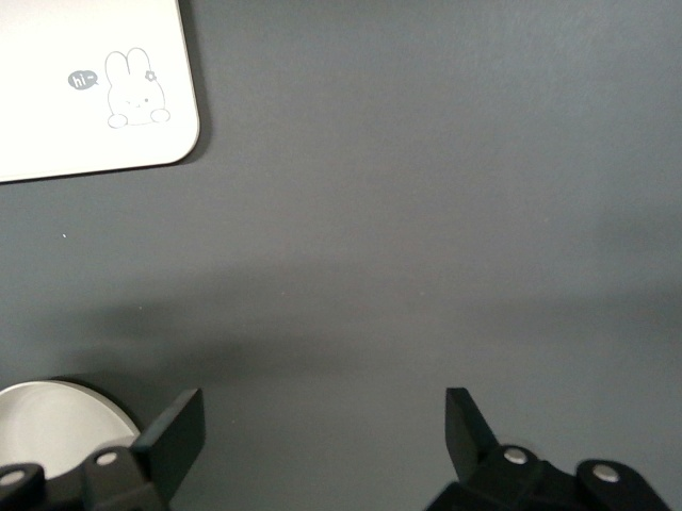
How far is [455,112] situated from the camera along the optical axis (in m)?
0.34

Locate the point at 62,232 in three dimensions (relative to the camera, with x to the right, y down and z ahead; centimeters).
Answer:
(-27.9, -2.4, 40.5)

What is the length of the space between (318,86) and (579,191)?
0.788ft

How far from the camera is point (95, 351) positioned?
437 mm

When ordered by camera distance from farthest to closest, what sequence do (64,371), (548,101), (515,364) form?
(64,371)
(515,364)
(548,101)

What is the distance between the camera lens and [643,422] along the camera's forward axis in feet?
1.31

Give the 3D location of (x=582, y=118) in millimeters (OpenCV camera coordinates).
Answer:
(196, -114, 336)

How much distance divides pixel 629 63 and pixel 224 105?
333 millimetres

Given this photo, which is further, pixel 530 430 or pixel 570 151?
pixel 530 430

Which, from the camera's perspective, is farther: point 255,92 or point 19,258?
point 19,258

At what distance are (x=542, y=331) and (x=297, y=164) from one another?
10.82 inches

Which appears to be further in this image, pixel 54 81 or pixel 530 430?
pixel 530 430

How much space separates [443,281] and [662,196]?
0.20m

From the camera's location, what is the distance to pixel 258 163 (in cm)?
37.0

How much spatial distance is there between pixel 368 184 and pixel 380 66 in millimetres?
98

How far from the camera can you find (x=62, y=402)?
1.466 feet

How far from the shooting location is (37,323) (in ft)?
1.42

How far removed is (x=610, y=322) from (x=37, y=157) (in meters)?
0.56

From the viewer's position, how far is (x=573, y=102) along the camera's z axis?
33.3 cm

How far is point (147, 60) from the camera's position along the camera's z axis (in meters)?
0.35

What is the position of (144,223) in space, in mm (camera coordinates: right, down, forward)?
(-192, -33, 394)

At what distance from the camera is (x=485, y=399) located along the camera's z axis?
40.8cm

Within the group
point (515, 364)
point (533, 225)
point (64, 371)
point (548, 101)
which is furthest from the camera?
point (64, 371)
